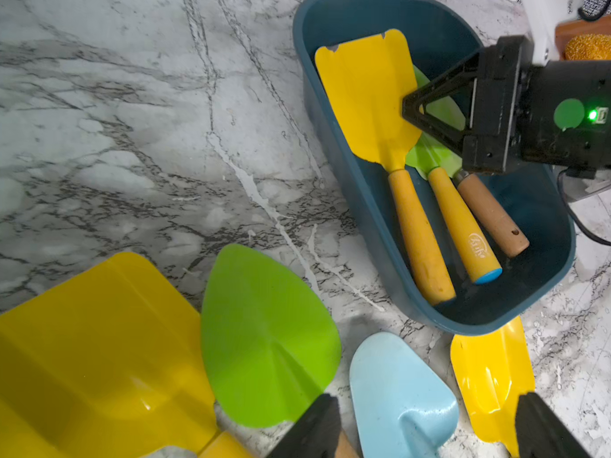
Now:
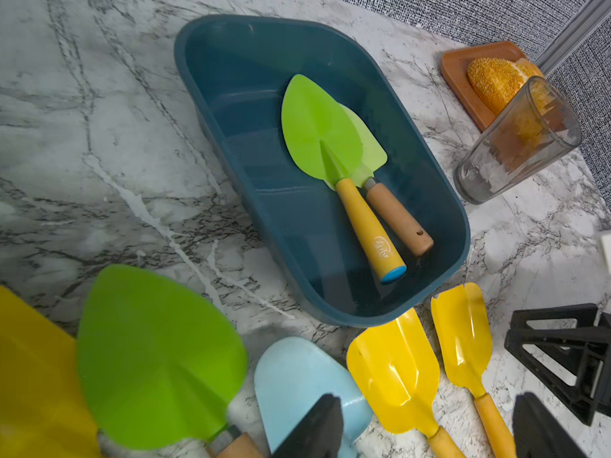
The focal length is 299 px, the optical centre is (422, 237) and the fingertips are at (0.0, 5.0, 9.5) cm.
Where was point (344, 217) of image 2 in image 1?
[436, 209]
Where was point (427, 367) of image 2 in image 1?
[520, 377]
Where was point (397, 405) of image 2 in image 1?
[486, 413]
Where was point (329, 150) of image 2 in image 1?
[422, 135]
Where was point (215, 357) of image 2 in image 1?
[313, 342]
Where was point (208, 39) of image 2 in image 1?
[322, 15]
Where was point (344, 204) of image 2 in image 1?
[436, 195]
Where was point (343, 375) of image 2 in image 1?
[431, 376]
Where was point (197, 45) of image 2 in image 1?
[313, 20]
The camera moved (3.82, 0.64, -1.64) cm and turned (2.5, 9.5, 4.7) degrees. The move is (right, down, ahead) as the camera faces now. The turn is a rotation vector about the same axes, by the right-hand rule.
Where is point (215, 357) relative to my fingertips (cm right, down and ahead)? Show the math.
In image 1: (313, 342)
Lens distortion: small
Corrected for the turn = (313, 342) rotated by (-2.5, -9.5, -4.7) degrees = (261, 377)
Parallax in x = 261 − 215 = 46 px
Pixels from centre = 261 − 422 = -161 px
Depth = (focal length × move right − pixels from centre × move ahead) / parallax = (299 × 3.82 − (-161) × (-1.64)) / 46 = (1142.18 − 264.04) / 46 = 878.14 / 46 = 19.1 cm
Right of the camera ≈ -13.3 cm
Down from the camera ≈ 7.2 cm
Offset = (right, down, depth) − fingertips = (-13.3, 7.2, 19.1) − (0.0, 5.0, 9.5) = (-13.3, 2.2, 9.6) cm
If I closed now, would that point be between the fingertips? no
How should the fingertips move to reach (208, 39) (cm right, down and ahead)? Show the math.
In image 1: (322, 15)
Lens distortion: small
Corrected for the turn = (322, 15) rotated by (-2.5, -9.5, -4.7) degrees = (249, 30)
Parallax in x = 249 − 208 = 41 px
Pixels from centre = 249 − 422 = -173 px
Depth = (focal length × move right − pixels from centre × move ahead) / parallax = (299 × 3.82 − (-173) × (-1.64)) / 41 = (1142.18 − 283.72) / 41 = 858.46 / 41 = 20.9 cm
Right of the camera ≈ -15.1 cm
Down from the camera ≈ -13.0 cm
Offset = (right, down, depth) − fingertips = (-15.1, -13.0, 20.9) − (0.0, 5.0, 9.5) = (-15.1, -18.0, 11.4) cm
If I closed now, would that point be between the fingertips? no
